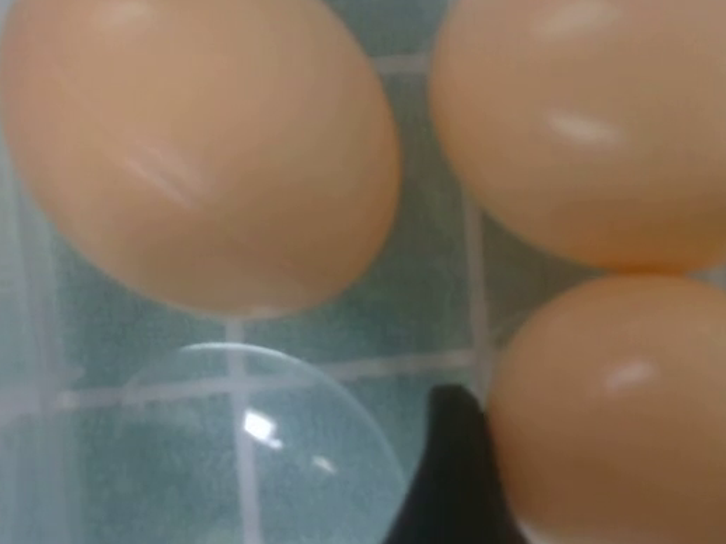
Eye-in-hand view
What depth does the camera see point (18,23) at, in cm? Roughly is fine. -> approximately 10 cm
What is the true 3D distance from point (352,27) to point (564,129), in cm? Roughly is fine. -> approximately 5 cm
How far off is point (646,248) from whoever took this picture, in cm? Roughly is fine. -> approximately 11 cm
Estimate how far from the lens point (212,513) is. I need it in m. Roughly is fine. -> approximately 0.14 m
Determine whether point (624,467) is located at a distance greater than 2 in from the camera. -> yep
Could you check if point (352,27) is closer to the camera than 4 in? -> nope
